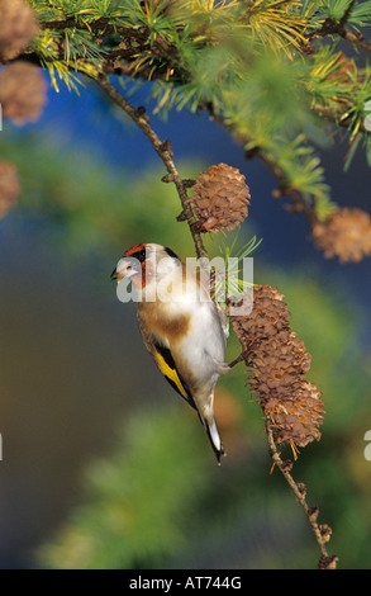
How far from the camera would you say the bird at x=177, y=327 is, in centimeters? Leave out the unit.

45.3

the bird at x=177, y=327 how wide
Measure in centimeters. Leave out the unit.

4.0

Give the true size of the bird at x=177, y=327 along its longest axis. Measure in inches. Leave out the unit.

4.5

